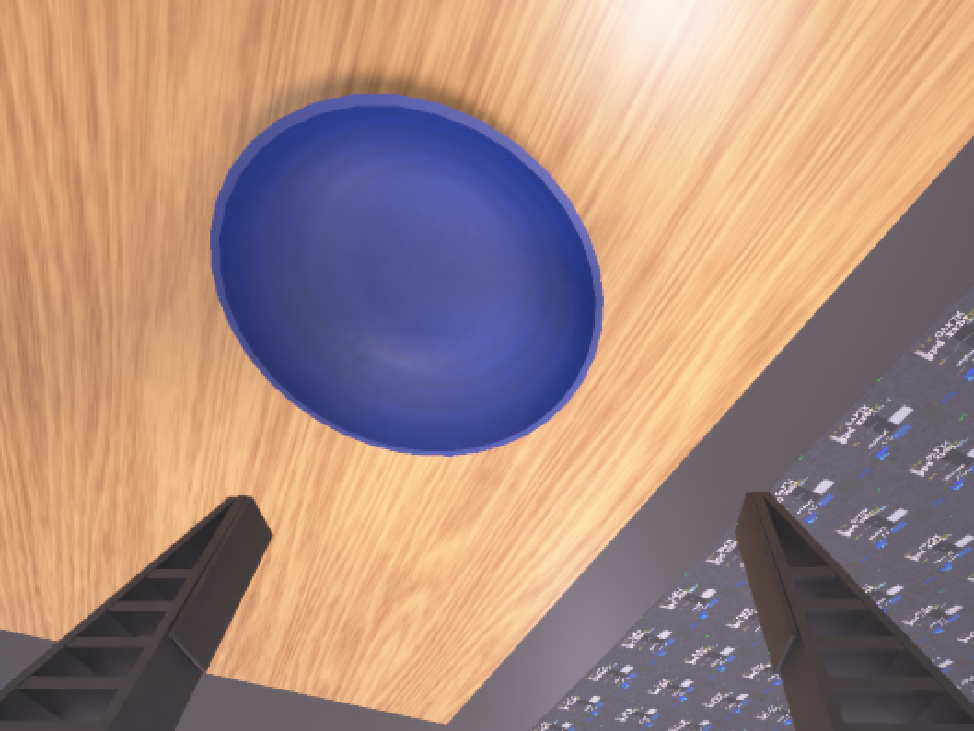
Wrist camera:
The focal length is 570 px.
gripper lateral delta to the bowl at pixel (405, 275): 5 cm to the left.
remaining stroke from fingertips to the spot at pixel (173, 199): 16 cm.
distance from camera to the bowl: 24 cm.
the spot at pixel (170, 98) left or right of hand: Left.
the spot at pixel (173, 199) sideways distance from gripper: 14 cm to the left.
